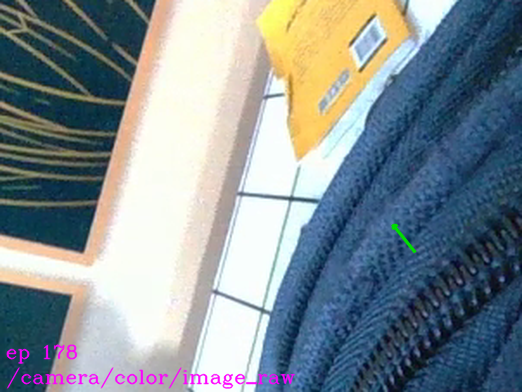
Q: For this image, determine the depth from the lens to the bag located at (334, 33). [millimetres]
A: about 587mm
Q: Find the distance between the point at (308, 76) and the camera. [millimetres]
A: about 605mm
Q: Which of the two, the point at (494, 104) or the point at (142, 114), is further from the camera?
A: the point at (142, 114)
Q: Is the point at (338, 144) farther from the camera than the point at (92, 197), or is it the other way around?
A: the point at (92, 197)
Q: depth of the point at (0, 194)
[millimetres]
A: about 677mm
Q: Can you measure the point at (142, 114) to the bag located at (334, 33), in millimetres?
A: about 235mm
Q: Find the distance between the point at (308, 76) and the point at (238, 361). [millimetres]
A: about 258mm
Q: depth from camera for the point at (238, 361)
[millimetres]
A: about 607mm
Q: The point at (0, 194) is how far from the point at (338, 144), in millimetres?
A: about 325mm
